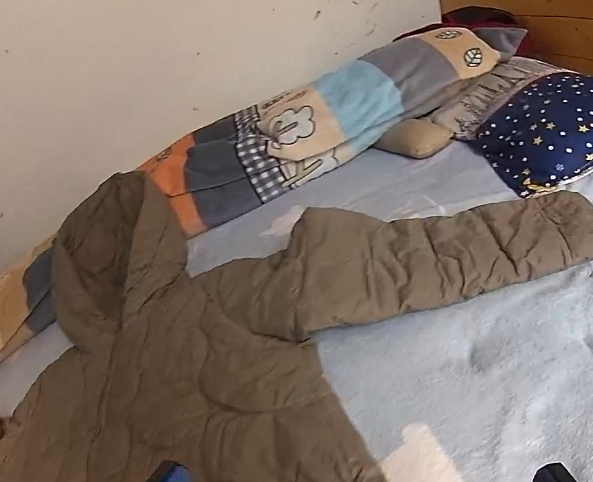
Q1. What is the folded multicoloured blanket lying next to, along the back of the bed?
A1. The wall

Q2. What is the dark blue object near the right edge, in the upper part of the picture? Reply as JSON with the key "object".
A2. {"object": "pillow"}

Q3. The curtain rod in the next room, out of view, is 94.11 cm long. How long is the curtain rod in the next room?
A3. 94.11 cm

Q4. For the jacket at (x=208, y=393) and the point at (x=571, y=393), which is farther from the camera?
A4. the jacket

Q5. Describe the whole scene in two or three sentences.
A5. A brown hooded, quilted jacket is spread out on a bed with a pale blue cover, one sleeve stretched to the right. Behind it, a folded patchwork-patterned blanket lies along a plain light wall. At the upper right are a dark blue pillow with stars and a small tan object, and the tips of the gripper show at the bottom edge.

